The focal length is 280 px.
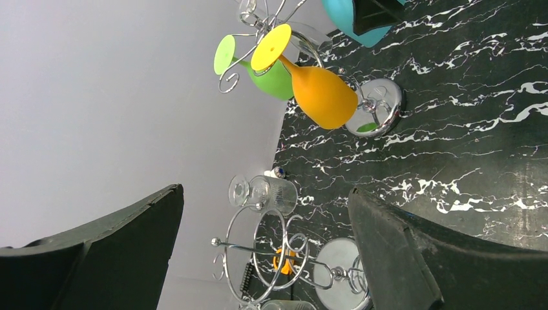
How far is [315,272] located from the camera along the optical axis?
59.2cm

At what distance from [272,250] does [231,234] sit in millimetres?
124

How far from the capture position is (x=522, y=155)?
0.403 meters

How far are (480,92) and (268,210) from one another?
1.370ft

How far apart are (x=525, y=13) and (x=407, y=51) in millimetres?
199

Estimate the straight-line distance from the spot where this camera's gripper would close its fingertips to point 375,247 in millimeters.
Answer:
61

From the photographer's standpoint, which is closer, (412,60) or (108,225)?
(108,225)

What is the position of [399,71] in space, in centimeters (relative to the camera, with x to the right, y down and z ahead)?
(29.2, -19.4, 62.3)

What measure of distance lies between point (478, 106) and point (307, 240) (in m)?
0.429

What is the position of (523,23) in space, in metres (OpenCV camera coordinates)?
(0.423, -0.223, 0.459)

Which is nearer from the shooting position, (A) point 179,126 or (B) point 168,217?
(B) point 168,217

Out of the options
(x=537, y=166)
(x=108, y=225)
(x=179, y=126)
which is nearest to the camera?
(x=108, y=225)

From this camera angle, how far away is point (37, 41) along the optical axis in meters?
0.559

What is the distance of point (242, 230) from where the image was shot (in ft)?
2.641

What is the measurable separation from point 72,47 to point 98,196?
1.070ft

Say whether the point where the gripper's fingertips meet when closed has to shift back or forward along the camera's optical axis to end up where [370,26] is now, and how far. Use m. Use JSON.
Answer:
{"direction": "forward", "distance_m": 0.222}

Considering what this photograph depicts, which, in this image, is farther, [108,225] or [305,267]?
[305,267]

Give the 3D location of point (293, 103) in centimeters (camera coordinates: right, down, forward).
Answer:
(7.8, -17.5, 90.6)

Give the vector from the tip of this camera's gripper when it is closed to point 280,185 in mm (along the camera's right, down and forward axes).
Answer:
(23, 33, 354)

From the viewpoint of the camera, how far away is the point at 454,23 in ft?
1.821

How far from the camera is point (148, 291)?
107mm

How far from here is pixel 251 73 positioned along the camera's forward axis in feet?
1.826

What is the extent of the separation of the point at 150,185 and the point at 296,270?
40.3cm

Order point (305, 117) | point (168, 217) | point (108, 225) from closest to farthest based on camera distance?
point (108, 225) → point (168, 217) → point (305, 117)

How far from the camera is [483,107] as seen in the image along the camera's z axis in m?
0.463

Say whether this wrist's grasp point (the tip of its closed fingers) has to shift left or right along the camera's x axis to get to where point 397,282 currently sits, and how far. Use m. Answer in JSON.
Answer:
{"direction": "right", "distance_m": 0.045}

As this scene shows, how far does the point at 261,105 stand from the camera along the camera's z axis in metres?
0.881
